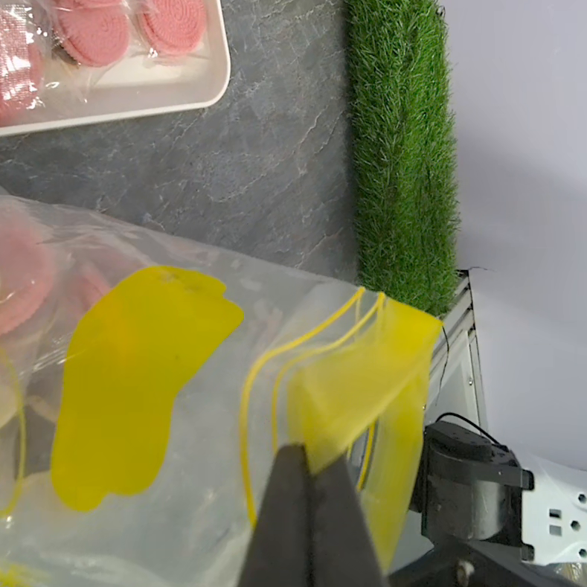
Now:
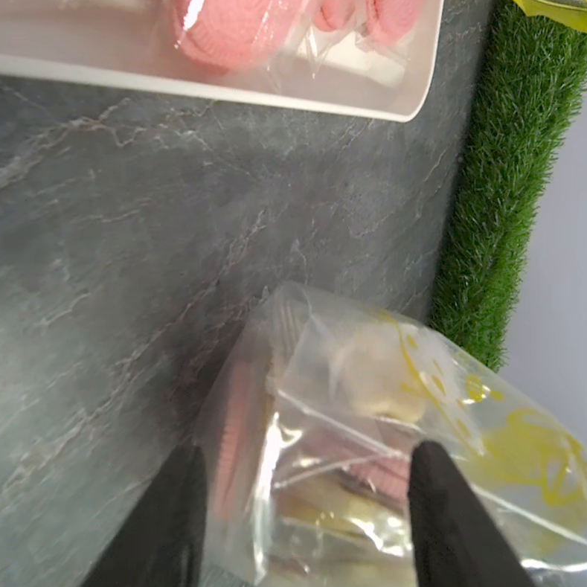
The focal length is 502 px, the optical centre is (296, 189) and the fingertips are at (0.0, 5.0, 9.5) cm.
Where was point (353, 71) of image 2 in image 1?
[136, 85]
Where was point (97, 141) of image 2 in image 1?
out of view
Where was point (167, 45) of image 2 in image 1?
out of view
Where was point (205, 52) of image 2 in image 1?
out of view
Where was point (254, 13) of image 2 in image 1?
out of view
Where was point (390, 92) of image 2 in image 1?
[198, 87]
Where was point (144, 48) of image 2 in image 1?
out of view
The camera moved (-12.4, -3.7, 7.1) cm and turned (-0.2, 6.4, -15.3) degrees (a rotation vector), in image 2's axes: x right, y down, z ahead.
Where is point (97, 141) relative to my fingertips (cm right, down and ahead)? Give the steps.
In image 1: out of view, so can't triangulate
Estimated depth ~ 12.9 cm
Right of the camera = (x - centre x) * depth / focal length = (97 - 296) * 12.9 / 502 = -5.1 cm
Down from the camera = (y - centre y) * depth / focal length = (141 - 189) * 12.9 / 502 = -1.2 cm
From the fingertips = (right, down, depth) - fingertips = (-5.1, -1.2, 12.9) - (0.0, 5.0, 9.5) = (-5.1, -6.2, 3.4) cm
If I closed now, would that point be between the fingertips? no
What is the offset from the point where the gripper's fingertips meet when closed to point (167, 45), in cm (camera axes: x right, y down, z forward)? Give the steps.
In image 1: out of view, so can't triangulate
Estimated depth ~ 12.3 cm
Right of the camera ~ -3.2 cm
Down from the camera ~ -3.3 cm
From the fingertips = (right, down, depth) - fingertips = (-3.2, -3.3, 12.3) - (0.0, 5.0, 9.5) = (-3.2, -8.3, 2.8) cm
If I closed now, would that point be between the fingertips? no
